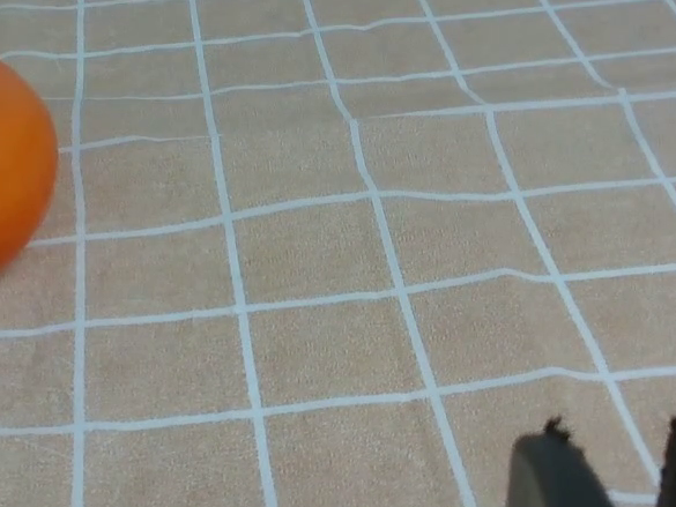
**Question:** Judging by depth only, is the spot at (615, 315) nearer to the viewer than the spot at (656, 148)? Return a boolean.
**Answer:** true

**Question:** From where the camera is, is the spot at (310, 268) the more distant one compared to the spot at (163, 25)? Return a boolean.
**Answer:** false

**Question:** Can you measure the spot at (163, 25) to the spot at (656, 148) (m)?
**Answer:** approx. 0.20 meters

